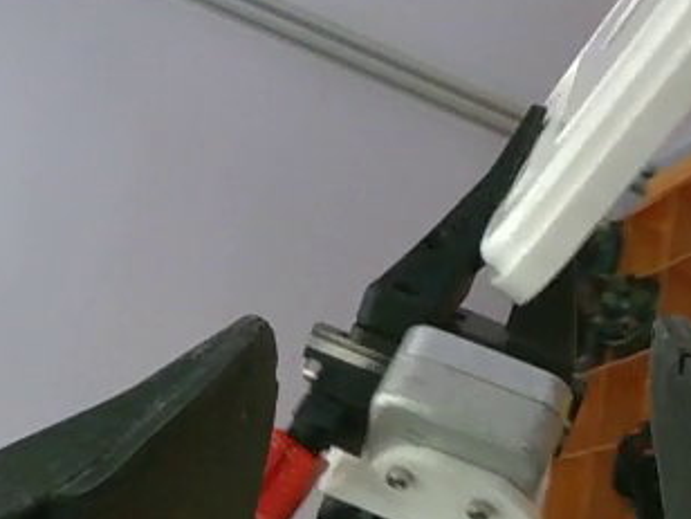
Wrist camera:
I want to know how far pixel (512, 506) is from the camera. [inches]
8.3 in, roughly.
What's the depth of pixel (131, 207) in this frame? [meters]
Roughly 0.925 m from the viewpoint.
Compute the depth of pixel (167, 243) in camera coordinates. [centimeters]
Estimated at 92.8 cm.
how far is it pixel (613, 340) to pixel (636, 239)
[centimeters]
They're about 13.4 cm apart.
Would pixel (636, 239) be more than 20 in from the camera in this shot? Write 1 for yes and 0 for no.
1
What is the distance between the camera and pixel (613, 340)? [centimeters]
I'd estimate 89.1 cm.
